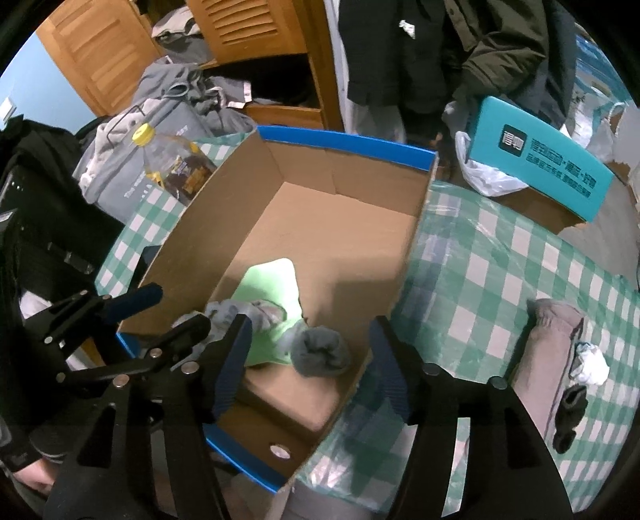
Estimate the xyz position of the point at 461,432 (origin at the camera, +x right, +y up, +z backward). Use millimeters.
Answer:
(164, -187, -179)

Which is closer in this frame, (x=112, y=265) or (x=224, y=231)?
(x=224, y=231)

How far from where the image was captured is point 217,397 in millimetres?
66

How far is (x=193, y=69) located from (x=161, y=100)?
13.35 inches

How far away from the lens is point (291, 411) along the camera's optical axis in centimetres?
22.9

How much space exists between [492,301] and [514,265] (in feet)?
0.205

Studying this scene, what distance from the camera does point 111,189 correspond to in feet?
1.325

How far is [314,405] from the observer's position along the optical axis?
0.228m

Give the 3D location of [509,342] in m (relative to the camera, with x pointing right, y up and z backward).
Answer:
(0.235, -0.098, -0.207)

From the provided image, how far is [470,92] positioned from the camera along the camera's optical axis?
28.7cm

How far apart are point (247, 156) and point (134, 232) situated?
323 mm

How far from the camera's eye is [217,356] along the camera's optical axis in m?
0.082

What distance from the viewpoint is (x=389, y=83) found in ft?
1.291

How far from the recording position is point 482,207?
0.264m

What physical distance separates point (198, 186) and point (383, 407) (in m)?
0.359

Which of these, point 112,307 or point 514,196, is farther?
point 514,196

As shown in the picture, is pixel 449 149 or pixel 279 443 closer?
pixel 279 443

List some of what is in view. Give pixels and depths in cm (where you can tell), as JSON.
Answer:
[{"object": "tablecloth", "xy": [480, 256], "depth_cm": 24.8}, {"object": "teal box lid", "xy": [544, 159]}, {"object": "rolled grey sock", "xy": [320, 352], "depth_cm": 21.0}, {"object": "box wall", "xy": [389, 189], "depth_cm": 26.9}, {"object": "pinkish pouch", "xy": [551, 352]}]
